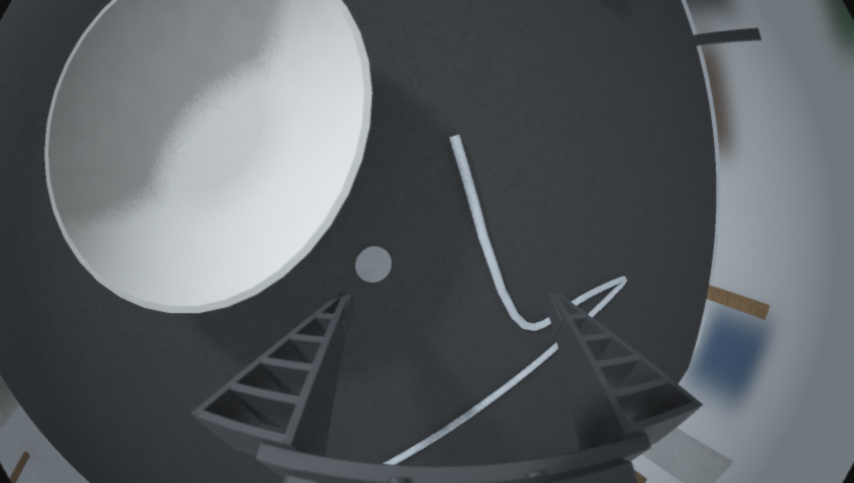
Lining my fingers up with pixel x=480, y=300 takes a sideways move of 23 mm to the right.
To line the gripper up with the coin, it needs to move 40 mm to the left.
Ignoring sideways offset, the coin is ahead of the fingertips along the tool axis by 30 mm.
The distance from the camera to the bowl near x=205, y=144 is 107 mm.
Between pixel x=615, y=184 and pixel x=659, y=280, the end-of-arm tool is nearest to pixel x=615, y=184.
